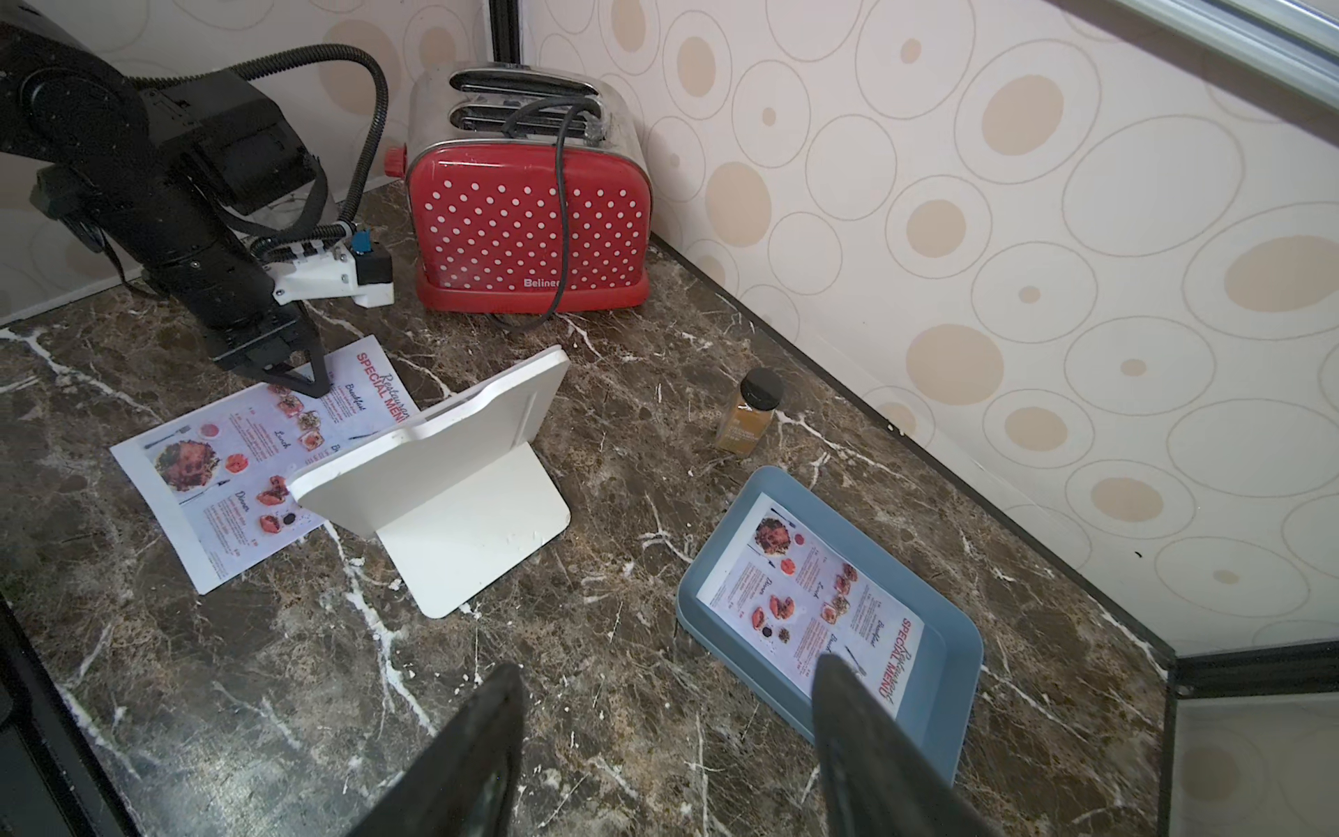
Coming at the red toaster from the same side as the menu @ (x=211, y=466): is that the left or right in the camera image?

Left

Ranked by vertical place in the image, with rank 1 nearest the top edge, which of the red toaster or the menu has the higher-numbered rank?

The menu

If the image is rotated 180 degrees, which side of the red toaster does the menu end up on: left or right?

Right

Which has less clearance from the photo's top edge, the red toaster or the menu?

The red toaster

